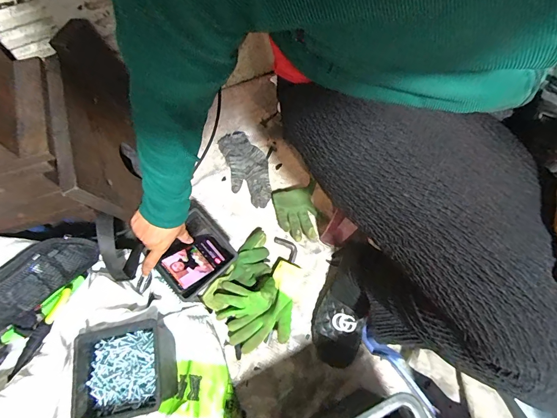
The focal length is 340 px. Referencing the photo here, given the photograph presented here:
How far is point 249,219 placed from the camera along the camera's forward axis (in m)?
0.776

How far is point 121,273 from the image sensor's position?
58.2 centimetres

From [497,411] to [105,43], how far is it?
808 mm

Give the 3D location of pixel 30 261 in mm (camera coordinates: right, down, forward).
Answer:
(-368, 77, 497)

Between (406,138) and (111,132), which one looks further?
(111,132)

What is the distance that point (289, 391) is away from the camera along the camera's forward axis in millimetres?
644

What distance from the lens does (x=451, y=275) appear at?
29.2cm

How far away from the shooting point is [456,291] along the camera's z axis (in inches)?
11.37

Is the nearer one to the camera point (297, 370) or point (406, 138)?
point (406, 138)

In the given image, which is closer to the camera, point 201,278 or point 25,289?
point 25,289

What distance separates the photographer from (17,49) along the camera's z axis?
0.539 metres

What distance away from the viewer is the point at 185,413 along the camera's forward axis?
572 millimetres

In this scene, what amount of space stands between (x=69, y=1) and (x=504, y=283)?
66.9 centimetres

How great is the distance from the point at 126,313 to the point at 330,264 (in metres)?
0.412

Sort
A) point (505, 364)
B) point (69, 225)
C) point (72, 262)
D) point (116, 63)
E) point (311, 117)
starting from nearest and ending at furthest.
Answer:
point (505, 364) → point (311, 117) → point (72, 262) → point (116, 63) → point (69, 225)

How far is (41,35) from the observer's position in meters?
0.538

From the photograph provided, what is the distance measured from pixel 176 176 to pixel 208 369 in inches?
14.60

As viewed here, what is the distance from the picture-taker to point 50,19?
1.718 feet

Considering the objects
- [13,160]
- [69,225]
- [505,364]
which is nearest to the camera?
[505,364]

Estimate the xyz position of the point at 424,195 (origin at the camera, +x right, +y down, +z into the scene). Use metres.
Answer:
(0.133, -0.012, 0.303)

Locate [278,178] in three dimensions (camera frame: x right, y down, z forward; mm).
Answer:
(0, -74, 810)

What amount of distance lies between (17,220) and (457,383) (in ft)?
2.349

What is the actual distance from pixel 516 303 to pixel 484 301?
0.022 m
